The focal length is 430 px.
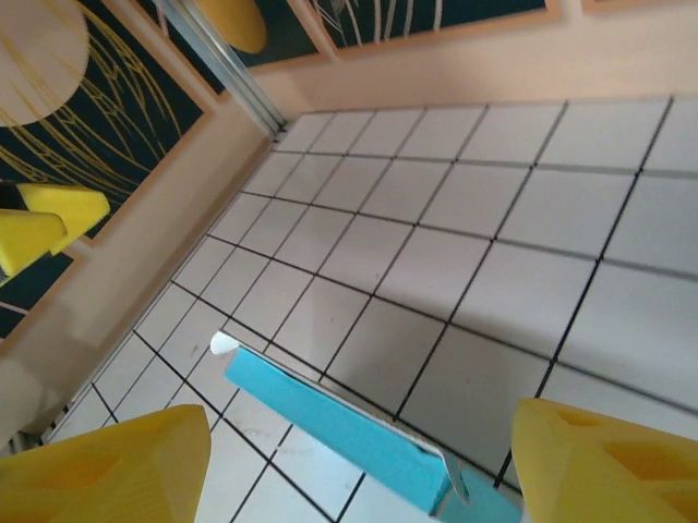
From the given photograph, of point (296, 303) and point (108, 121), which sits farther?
point (108, 121)

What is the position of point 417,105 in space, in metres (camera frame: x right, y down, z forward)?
(0.102, -0.239, 0.637)

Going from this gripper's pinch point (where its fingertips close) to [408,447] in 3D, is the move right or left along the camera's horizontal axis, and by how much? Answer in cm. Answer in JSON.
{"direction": "right", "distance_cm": 2.9}

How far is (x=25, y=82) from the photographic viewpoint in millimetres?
628

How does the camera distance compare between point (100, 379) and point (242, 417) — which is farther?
point (100, 379)

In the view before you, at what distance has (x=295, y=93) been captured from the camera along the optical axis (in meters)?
0.795

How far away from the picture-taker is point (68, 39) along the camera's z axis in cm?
65.0

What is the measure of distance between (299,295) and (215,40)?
20.73 inches

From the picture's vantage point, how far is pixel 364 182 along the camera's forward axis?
0.607 m

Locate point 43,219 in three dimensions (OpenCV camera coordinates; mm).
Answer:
(-178, -27, 248)

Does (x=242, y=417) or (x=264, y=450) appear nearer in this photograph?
(x=264, y=450)

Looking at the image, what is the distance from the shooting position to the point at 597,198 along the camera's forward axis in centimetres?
40.1

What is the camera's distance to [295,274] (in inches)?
22.51

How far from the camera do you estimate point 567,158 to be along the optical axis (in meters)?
0.445

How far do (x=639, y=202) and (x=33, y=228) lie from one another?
0.459 meters

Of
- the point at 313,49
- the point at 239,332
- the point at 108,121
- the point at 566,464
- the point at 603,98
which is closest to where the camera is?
the point at 566,464

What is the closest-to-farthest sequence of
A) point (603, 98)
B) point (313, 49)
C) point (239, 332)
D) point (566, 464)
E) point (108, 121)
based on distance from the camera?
1. point (566, 464)
2. point (603, 98)
3. point (239, 332)
4. point (313, 49)
5. point (108, 121)

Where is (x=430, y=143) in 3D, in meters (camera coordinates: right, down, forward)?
(0.110, -0.165, 0.579)

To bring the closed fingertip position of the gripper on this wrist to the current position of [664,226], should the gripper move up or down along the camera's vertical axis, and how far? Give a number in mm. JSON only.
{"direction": "up", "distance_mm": 68}

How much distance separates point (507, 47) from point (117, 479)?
538 millimetres

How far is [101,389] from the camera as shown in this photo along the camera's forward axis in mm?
660

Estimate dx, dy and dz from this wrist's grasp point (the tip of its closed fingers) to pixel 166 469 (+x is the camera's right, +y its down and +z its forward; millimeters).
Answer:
(-34, 1, -18)

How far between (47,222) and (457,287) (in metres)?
0.339

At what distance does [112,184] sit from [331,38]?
43.9cm

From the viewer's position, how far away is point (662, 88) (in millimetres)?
419

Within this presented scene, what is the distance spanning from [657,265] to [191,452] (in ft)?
1.242

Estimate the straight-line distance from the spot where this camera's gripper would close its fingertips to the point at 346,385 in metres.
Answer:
0.348
